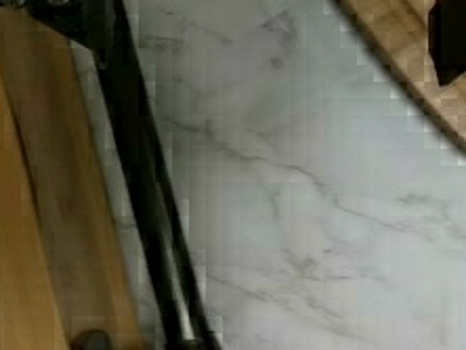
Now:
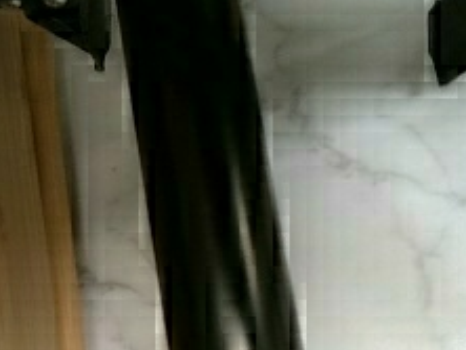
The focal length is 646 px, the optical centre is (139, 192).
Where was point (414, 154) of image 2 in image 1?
[266, 147]
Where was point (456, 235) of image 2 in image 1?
[287, 184]
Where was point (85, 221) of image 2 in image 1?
[111, 196]
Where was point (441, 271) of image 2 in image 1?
[282, 201]
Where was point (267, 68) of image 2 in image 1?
[193, 111]
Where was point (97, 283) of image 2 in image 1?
[121, 226]
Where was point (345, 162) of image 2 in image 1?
[234, 154]
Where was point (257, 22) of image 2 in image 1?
[186, 88]
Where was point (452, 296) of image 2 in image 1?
[288, 213]
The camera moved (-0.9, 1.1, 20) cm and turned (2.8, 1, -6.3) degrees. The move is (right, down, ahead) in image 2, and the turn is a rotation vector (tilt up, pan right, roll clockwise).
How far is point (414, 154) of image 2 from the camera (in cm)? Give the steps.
Match in image 1: (266, 147)
Lens distortion: small
Corrected for the turn = (266, 147) rotated by (-2.8, -1, 6.3) degrees = (257, 192)
Shift in x = 257 - 414 = -157 px
Pixels from centre = 257 - 139 = 118 px
Depth = (focal length * move right - pixels from centre * move ahead) / shift = (646 * (-0.9) - 118 * 20) / (-157) = (-581.4 - 2360) / (-157) = -2941.4 / (-157) = 18.7 cm
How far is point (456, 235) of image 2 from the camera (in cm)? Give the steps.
Match in image 1: (287, 184)
Lens distortion: small
Corrected for the turn = (287, 184) rotated by (-2.8, -1, 6.3) degrees = (274, 231)
Shift in x = 274 - 456 = -182 px
Pixels from centre = 274 - 139 = 135 px
Depth = (focal length * move right - pixels from centre * move ahead) / shift = (646 * (-0.9) - 135 * 20) / (-182) = (-581.4 - 2700) / (-182) = -3281.4 / (-182) = 18.0 cm
